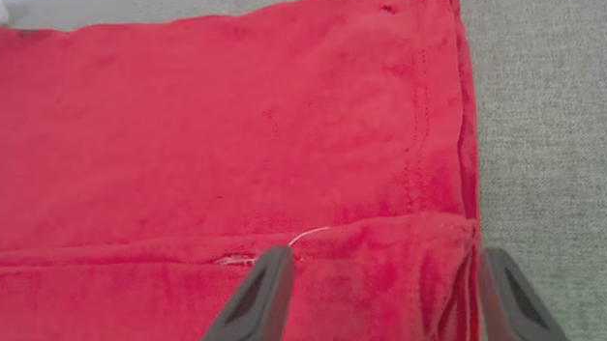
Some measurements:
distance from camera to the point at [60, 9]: 31.5 cm
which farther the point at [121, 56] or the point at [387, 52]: The point at [121, 56]
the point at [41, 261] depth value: 17.6 cm
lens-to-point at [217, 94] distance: 20.1 cm
